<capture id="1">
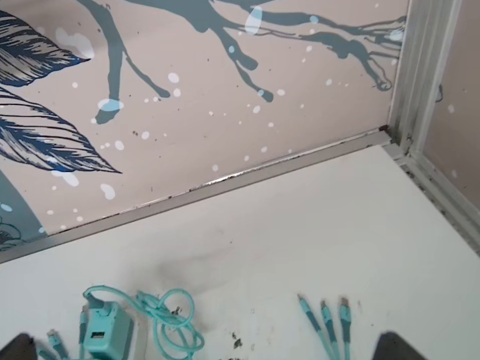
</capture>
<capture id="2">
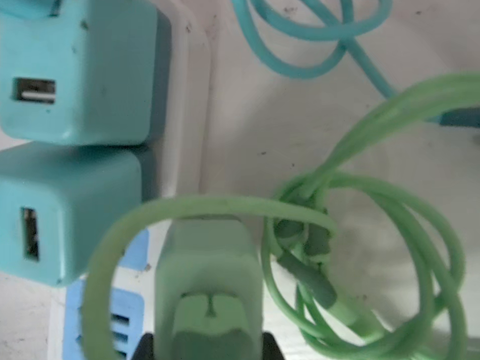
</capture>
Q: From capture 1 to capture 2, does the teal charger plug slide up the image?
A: Yes
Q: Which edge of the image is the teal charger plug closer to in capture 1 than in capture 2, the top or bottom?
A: Bottom
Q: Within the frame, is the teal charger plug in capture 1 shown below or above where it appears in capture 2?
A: Below
